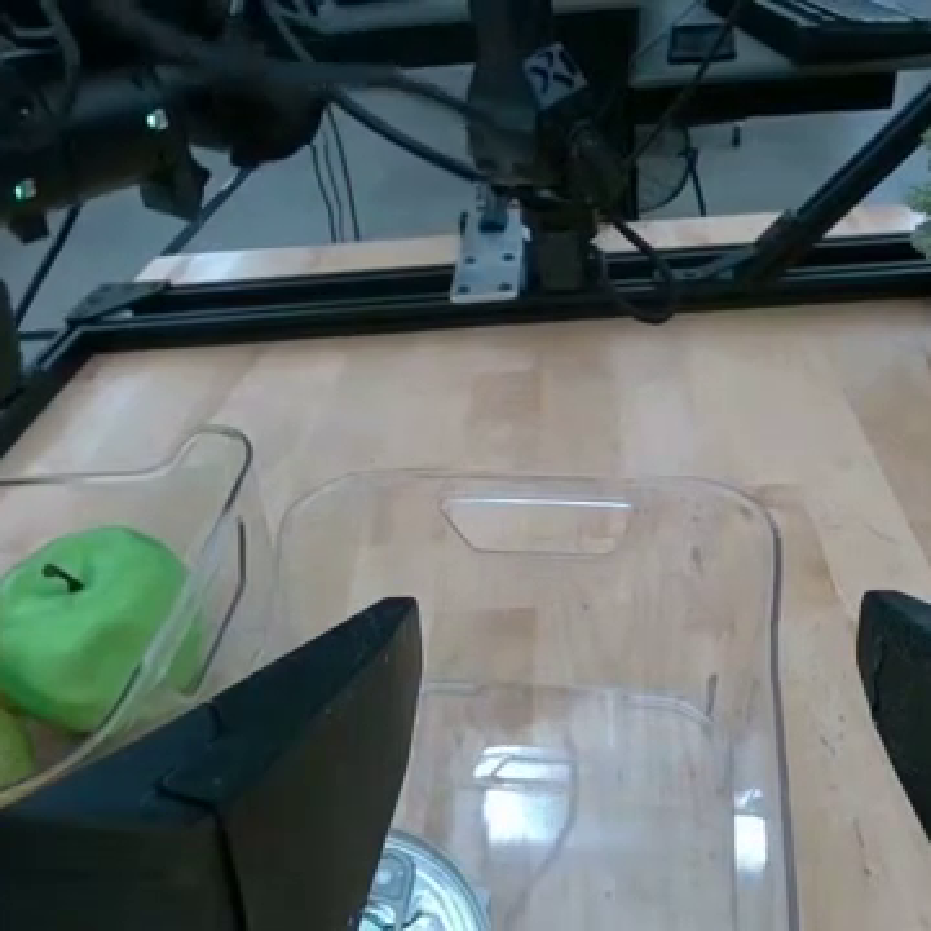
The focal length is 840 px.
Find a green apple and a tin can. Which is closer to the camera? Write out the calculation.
Green apple: pixel (78, 609), depth ~ 30.7 cm
Tin can: pixel (425, 896), depth ~ 21.7 cm
Depths: 21.7 < 30.7
Closer: tin can
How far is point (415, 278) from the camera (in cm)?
63.9
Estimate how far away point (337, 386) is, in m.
0.560
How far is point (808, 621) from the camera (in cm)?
37.1
